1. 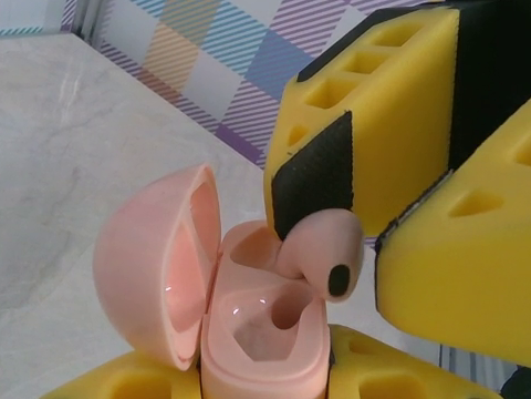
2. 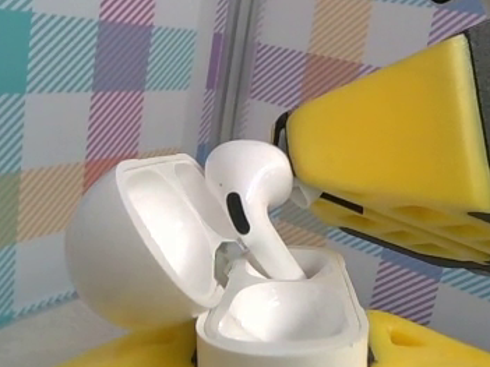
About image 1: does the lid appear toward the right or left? left
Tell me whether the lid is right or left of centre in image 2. left
